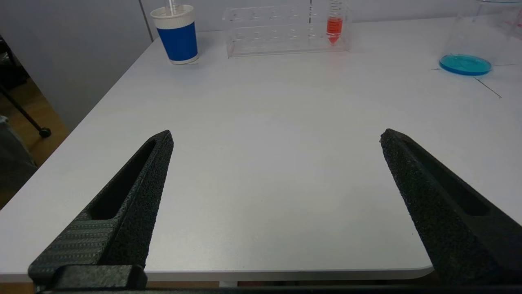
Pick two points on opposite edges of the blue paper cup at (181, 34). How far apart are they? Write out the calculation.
Real span ≈ 6.5 cm
Edges: (160, 37), (195, 33)
Span in the image = √((195 - 160)² + (37 - 33)²) = 35 px
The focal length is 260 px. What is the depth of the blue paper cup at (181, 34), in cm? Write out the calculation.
Distance from the camera = focal length × real span / span in the image = 260 × 6.5 / 35 = 48.3 cm
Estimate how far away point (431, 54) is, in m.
0.466
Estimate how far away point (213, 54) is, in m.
0.546
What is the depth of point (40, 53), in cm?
77.6
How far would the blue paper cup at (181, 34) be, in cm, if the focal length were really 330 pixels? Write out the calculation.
Distance from the camera = focal length × real span / span in the image = 330 × 6.5 / 35 = 61.3 cm
